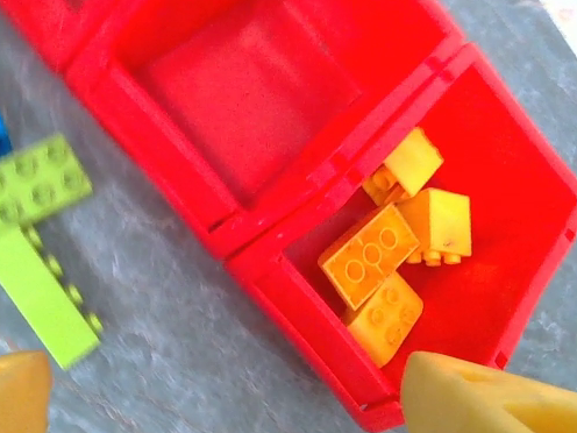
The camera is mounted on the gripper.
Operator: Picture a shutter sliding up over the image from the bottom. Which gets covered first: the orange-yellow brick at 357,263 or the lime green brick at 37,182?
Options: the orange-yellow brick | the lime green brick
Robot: the orange-yellow brick
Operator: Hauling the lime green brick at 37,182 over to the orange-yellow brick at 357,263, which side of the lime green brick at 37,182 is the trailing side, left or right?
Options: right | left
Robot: left
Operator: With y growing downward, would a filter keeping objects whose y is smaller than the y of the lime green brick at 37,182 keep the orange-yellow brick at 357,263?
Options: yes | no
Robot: no
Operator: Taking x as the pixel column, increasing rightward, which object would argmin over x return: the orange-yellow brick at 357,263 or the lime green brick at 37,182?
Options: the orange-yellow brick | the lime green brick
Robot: the lime green brick
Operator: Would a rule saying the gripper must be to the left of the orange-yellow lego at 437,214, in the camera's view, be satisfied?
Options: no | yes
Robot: yes
